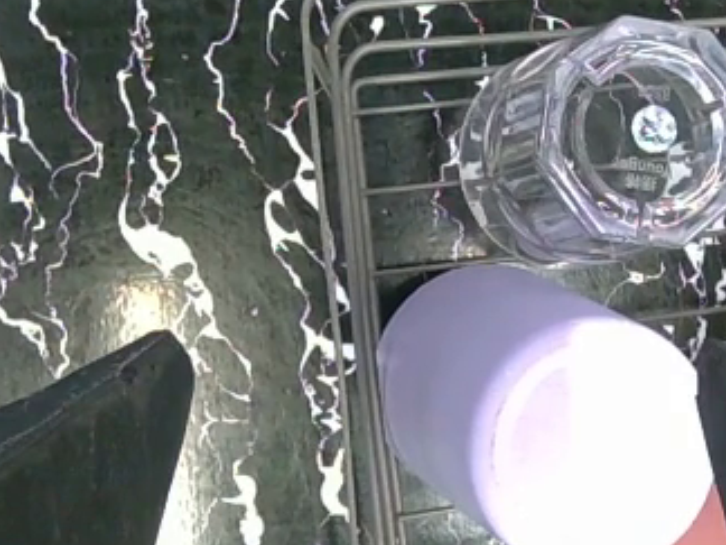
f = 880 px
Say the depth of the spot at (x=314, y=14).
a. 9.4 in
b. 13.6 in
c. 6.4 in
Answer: b.
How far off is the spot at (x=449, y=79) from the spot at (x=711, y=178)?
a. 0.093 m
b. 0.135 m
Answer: b.
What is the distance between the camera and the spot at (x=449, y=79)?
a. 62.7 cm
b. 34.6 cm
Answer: b.
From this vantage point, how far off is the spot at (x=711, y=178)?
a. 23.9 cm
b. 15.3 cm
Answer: a.
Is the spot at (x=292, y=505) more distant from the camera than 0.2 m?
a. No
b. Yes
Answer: b.
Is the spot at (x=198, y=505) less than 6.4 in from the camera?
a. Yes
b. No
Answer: b.
